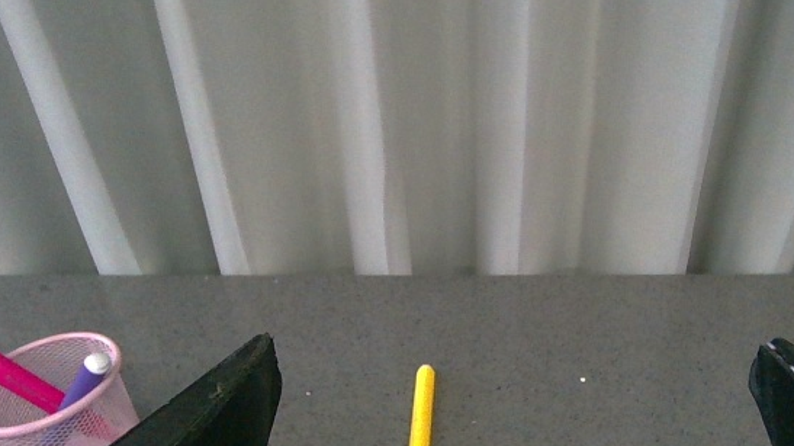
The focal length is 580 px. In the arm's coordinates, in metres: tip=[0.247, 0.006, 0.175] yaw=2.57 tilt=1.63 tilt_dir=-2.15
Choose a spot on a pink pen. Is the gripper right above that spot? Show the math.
Pink pen: pixel (12, 376)
Where the gripper would land: below the picture
Offset right in the picture ≈ -0.305 m
Offset up in the picture ≈ 0.209 m
Picture right, in the arm's axes = (cos(yaw), sin(yaw)) = (cos(2.57), sin(2.57)) = (-0.841, 0.541)
Picture up, in the arm's axes = (-sin(yaw), cos(yaw)) = (-0.541, -0.841)
Move = offset right × picture right + offset up × picture up = -0.305 × (-0.841, 0.541) + 0.209 × (-0.541, -0.841) = (0.143, -0.341) m
Goal = tip + move = (0.247, 0.006) + (0.143, -0.341) = (0.390, -0.335) m
Distance to move = √(0.143² + (-0.341)²) = 0.370 m
Lined up (within 0.02 m)? 0.370 ≥ 0.02, so no
